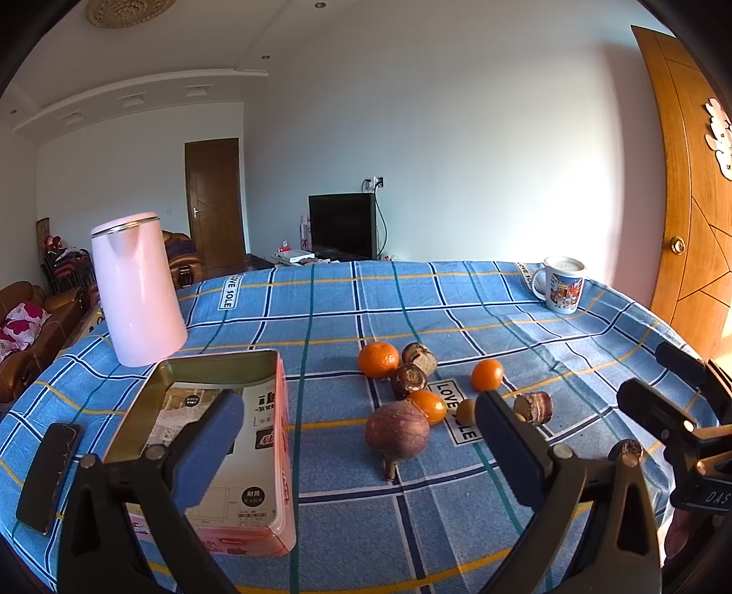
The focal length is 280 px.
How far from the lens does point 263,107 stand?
2.823 m

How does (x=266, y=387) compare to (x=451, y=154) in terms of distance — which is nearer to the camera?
(x=266, y=387)

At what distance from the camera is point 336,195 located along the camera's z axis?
6.149ft

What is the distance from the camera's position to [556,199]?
0.941 metres

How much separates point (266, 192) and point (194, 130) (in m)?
1.768

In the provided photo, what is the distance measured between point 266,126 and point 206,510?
3.879 m

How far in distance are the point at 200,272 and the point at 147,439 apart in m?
3.250

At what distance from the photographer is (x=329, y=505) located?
168mm

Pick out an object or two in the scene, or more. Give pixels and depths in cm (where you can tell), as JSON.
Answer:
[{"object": "pink kettle", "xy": [137, 293], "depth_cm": 30.2}, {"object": "open pink tin", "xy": [255, 469], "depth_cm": 19.4}, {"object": "dark phone", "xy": [47, 475]}, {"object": "large purple fruit", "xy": [397, 432], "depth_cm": 18.9}, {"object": "printed mug", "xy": [561, 283], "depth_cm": 43.5}]

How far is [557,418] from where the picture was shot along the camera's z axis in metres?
0.221

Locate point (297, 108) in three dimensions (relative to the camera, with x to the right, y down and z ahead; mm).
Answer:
(-618, -2091, 2252)

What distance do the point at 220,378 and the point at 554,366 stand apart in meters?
0.419

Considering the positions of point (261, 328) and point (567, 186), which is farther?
point (567, 186)

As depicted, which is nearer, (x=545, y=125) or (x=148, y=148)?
(x=545, y=125)

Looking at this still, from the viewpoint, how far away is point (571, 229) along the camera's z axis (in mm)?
930

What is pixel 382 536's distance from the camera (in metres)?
0.143

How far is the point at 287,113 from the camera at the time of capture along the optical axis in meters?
2.417

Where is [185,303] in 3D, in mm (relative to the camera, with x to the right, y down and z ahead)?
(-338, -18, 476)
